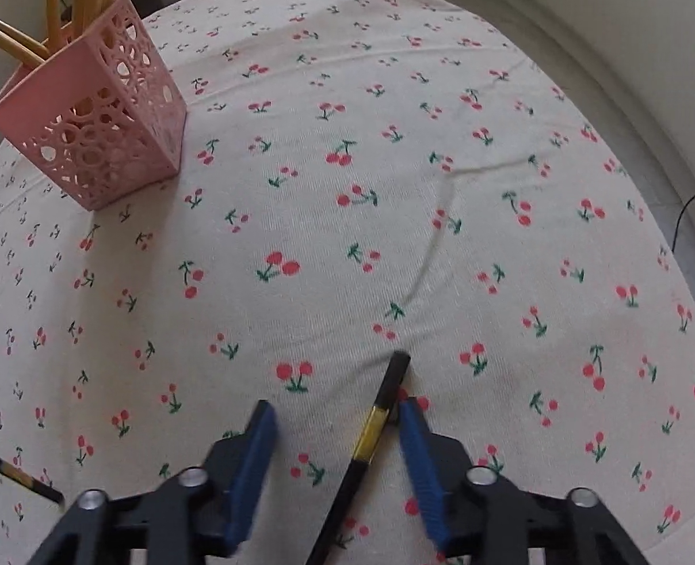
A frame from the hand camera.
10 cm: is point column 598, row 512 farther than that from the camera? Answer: no
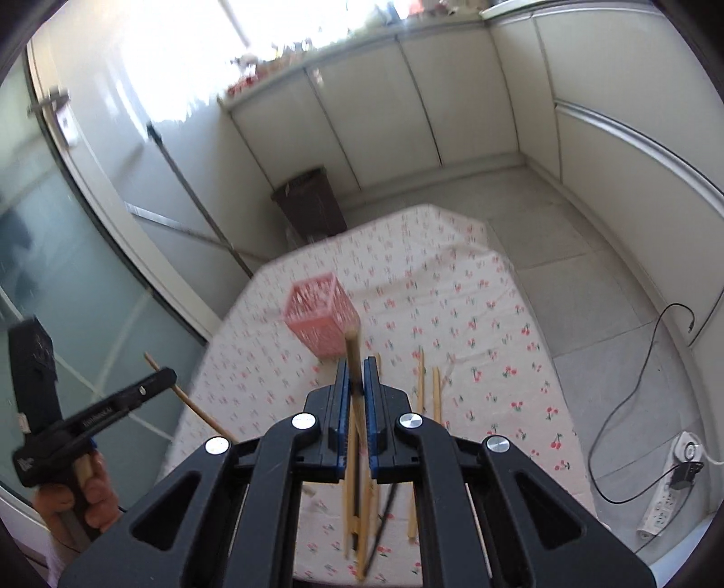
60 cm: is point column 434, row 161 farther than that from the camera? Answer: yes
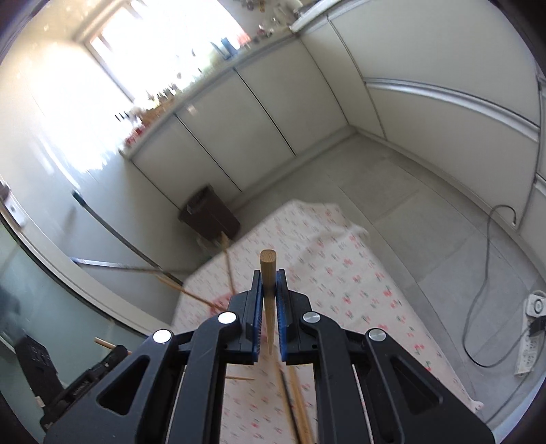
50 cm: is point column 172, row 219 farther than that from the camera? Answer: yes
